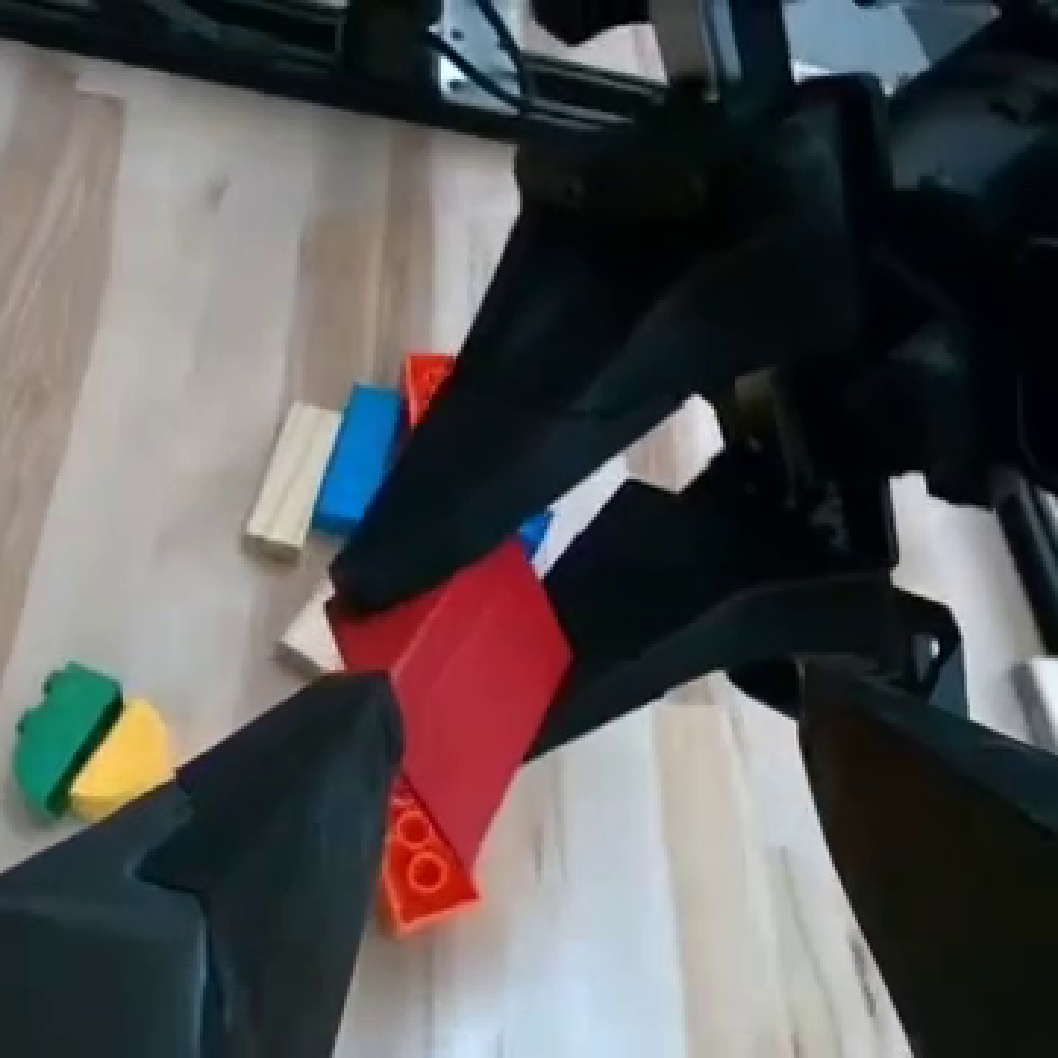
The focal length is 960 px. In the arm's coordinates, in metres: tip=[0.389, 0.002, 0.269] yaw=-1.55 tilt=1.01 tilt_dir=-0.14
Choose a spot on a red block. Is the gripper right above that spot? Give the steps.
Red block: pixel (471, 650)
Spot straight below the gripper: (350, 1048)
Offset right in the picture ≈ -0.013 m (as if seen from straight overhead; perspective puts the point's pixel right of the landing spot)
Offset up in the picture ≈ 0.015 m
Picture right, in the arm's axes = (cos(yaw), sin(yaw)) = (cos(-1.55), sin(-1.55)) = (0.021, -1.000)
Picture up, in the arm's axes = (-sin(yaw), cos(yaw)) = (1.000, 0.021)
Move = offset right × picture right + offset up × picture up = -0.013 × (0.021, -1.000) + 0.015 × (1.000, 0.021) = (0.015, 0.013) m
Target = tip + move = (0.389, 0.002) + (0.015, 0.013) = (0.404, 0.015) m
Length of the move = √(0.015² + 0.013²) = 0.01985 m
Lined up (within 0.02 m)? 0.01985 < 0.02, so yes
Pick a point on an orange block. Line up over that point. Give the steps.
Orange block: pixel (430, 891)
Spot straight below the gripper: (350, 1048)
Offset right in the picture ≈ 0.021 m
Offset up in the picture ≈ 0.048 m
Picture right, in the arm's axes = (cos(yaw), sin(yaw)) = (cos(-1.55), sin(-1.55)) = (0.021, -1.000)
Picture up, in the arm's axes = (-sin(yaw), cos(yaw)) = (1.000, 0.021)
Move = offset right × picture right + offset up × picture up = 0.021 × (0.021, -1.000) + 0.048 × (1.000, 0.021) = (0.048, -0.020) m
Target = tip + move = (0.389, 0.002) + (0.048, -0.020) = (0.437, -0.018) m
Length of the move = √(0.048² + (-0.020)²) = 0.052 m
Lined up already (within 0.02 m)? 0.052 ≥ 0.02, so no
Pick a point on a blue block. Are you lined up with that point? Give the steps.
Blue block: pixel (371, 412)
Spot straight below the gripper: (350, 1048)
Offset right in the picture ≈ -0.021 m (as if seen from straight overhead; perspective puts the point's pixel right of the landing spot)
Offset up in the picture ≈ 0.264 m
Picture right, in the arm's axes = (cos(yaw), sin(yaw)) = (cos(-1.55), sin(-1.55)) = (0.021, -1.000)
Picture up, in the arm's axes = (-sin(yaw), cos(yaw)) = (1.000, 0.021)
Move = offset right × picture right + offset up × picture up = -0.021 × (0.021, -1.000) + 0.264 × (1.000, 0.021) = (0.264, 0.027) m
Target = tip + move = (0.389, 0.002) + (0.264, 0.027) = (0.653, 0.029) m
Length of the move = √(0.264² + 0.027²) = 0.265 m
Lined up (within 0.02 m)? 0.265 ≥ 0.02, so no
